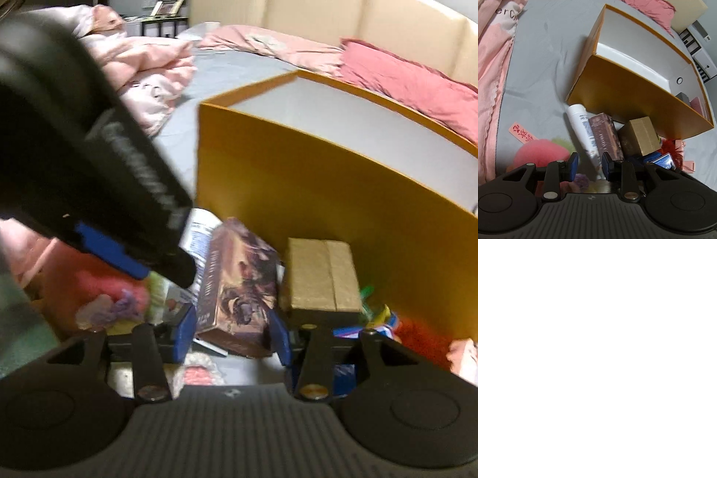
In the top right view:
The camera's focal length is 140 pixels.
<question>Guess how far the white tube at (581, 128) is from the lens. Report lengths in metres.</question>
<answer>Around 0.194 m.</answer>
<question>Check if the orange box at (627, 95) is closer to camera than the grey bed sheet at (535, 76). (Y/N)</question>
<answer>Y.</answer>
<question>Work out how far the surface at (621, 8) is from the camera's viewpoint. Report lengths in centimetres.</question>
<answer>Around 57.5 cm.</answer>
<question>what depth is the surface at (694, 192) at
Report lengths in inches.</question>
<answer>Around 2.0 in.</answer>
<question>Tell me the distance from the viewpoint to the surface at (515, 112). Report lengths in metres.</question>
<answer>Around 0.184 m.</answer>
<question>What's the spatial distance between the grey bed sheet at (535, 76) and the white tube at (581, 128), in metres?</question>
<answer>Around 0.127 m.</answer>
